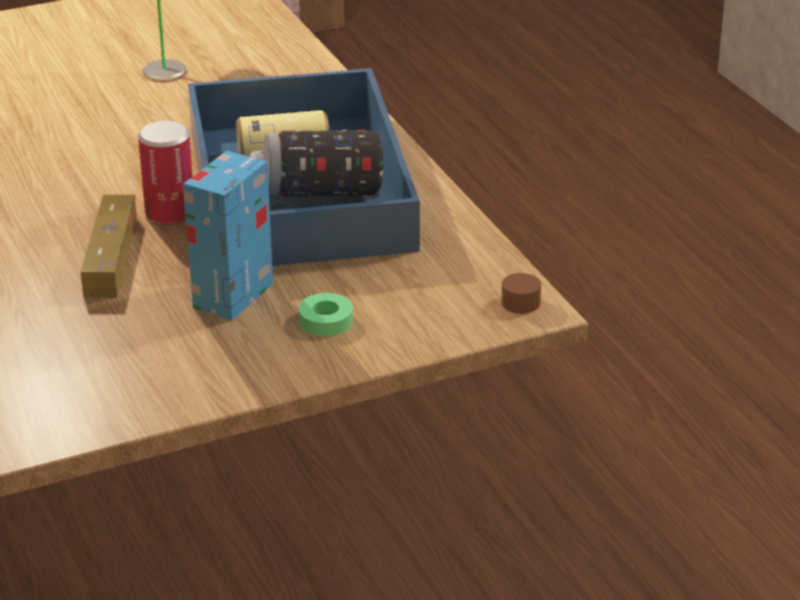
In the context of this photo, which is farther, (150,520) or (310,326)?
(150,520)

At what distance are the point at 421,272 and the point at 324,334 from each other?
0.18 meters

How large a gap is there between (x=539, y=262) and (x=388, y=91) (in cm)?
84.5

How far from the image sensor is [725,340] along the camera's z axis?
366.1 centimetres

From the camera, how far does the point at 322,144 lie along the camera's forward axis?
93.14 inches

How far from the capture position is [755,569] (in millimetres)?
3102

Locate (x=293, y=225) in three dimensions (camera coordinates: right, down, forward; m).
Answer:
(-0.132, -0.093, 2.346)

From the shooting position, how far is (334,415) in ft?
11.36

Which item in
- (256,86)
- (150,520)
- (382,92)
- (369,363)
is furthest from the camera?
(382,92)

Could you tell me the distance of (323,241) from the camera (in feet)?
7.76

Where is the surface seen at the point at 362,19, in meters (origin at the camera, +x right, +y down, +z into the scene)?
(-0.097, -0.729, 4.908)

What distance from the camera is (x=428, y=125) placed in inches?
173.74

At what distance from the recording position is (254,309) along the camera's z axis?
2.29 metres

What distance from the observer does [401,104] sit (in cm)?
450.3

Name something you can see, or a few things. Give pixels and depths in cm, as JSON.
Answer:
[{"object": "box", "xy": [228, 234], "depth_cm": 220.6}, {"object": "can", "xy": [164, 170], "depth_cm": 241.0}]

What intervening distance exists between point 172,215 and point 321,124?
0.830 feet

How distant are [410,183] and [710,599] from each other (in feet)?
3.37

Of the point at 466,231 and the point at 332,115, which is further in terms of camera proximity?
the point at 332,115
